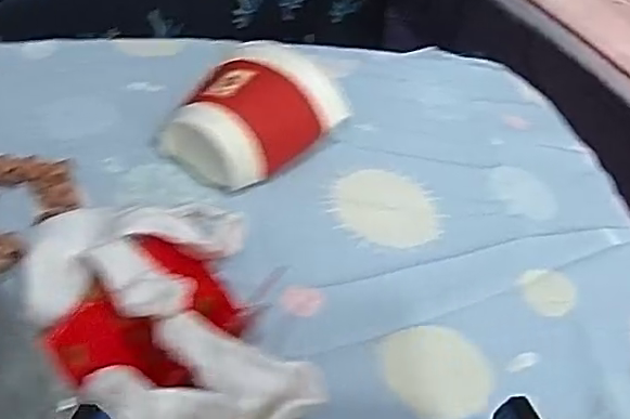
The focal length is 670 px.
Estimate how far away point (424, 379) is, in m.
0.292
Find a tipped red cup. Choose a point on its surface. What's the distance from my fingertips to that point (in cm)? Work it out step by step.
Where the fingertips would meet: at (298, 405), depth: about 13.1 cm
Tipped red cup: at (259, 120), depth: about 34.3 cm
Forward = object depth - fingertip depth = 34.3 - 13.1 = 21.2 cm
Right of the fingertips: about -2.0 cm
Down from the fingertips: about -9.3 cm
Straight-line distance = sqrt(forward^2 + right^2 + down^2) = sqrt(21.2^2 + (-2.0)^2 + (-9.3)^2) = 23.2 cm
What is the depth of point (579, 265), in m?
0.366
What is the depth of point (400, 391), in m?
0.286
